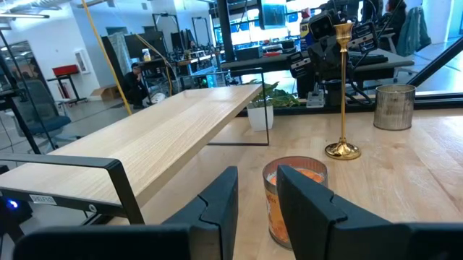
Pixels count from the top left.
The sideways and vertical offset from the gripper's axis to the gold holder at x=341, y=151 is 19.8cm to the right and 13.3cm down.
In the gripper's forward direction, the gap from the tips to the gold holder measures 31.6cm.
